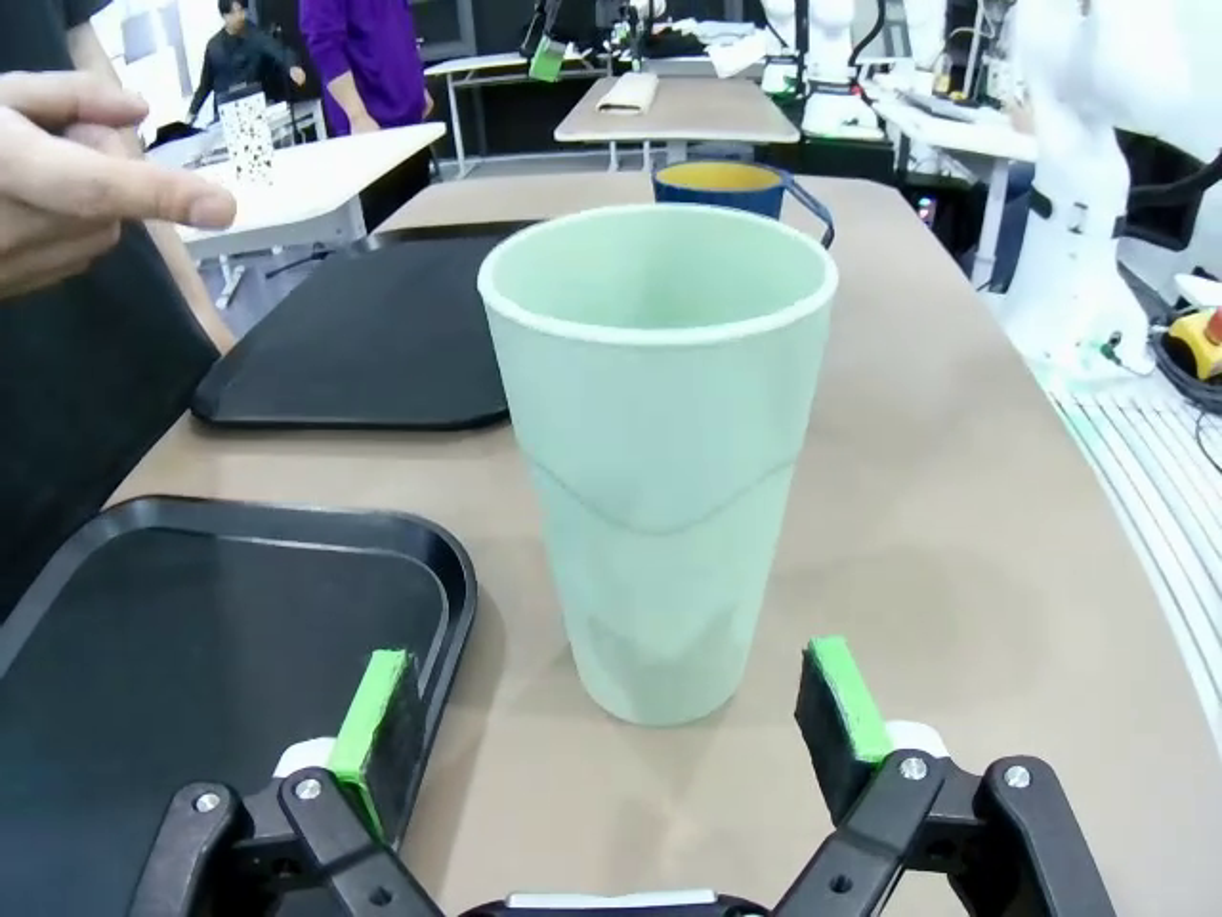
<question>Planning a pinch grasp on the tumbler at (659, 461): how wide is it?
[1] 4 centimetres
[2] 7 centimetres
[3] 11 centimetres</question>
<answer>2</answer>
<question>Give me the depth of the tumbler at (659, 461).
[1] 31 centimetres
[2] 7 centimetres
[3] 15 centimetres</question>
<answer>3</answer>
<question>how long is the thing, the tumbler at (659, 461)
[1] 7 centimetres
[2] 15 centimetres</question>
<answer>2</answer>
